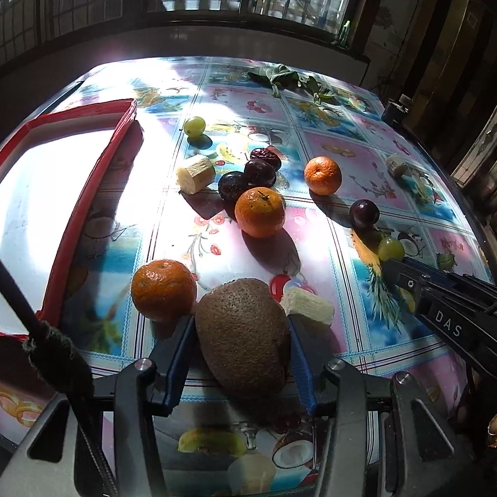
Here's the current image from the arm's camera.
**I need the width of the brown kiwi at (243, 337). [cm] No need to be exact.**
4cm.

